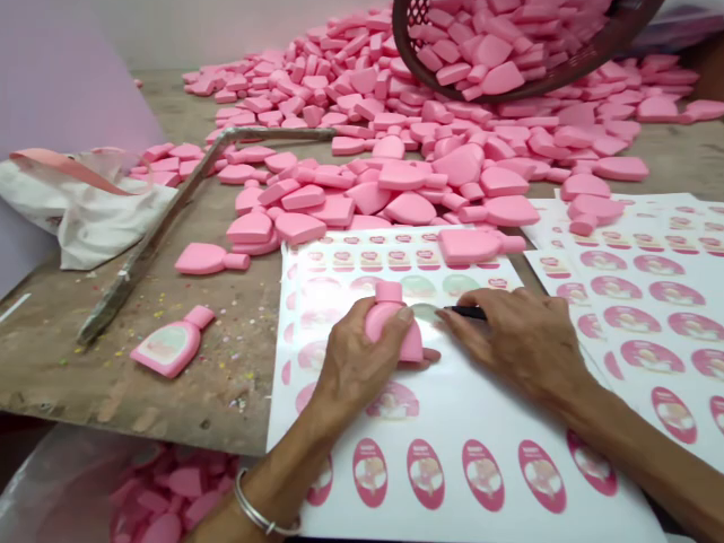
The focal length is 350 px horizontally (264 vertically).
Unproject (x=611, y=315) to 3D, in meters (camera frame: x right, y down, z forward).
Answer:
(0.248, 0.053, 0.414)

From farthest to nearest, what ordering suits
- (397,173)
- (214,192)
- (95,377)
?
(214,192) → (397,173) → (95,377)

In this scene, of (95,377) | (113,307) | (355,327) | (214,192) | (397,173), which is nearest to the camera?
(355,327)

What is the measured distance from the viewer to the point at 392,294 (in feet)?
1.143

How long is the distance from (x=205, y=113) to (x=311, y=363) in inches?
32.51

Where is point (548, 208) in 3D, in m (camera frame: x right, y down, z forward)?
(0.262, -0.123, 0.530)

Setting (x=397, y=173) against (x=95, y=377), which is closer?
(x=95, y=377)

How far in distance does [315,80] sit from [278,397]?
804 mm

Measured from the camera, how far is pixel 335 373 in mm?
285

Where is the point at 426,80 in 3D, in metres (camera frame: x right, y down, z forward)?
(0.118, -0.454, 0.584)

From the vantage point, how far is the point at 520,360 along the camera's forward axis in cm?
31.5

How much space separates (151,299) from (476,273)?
392 mm

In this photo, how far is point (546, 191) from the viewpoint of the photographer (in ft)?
1.838

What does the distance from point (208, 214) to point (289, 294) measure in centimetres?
25.4

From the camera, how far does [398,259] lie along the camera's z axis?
436mm

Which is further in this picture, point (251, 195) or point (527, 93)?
point (527, 93)

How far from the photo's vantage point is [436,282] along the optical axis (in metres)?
0.418

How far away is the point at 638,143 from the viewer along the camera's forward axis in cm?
63.4

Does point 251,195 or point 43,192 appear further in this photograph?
point 251,195

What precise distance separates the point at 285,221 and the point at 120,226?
10.10 inches

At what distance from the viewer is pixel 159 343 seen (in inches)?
13.98

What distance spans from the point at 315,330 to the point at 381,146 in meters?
0.434

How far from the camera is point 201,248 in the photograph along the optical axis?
0.442 metres
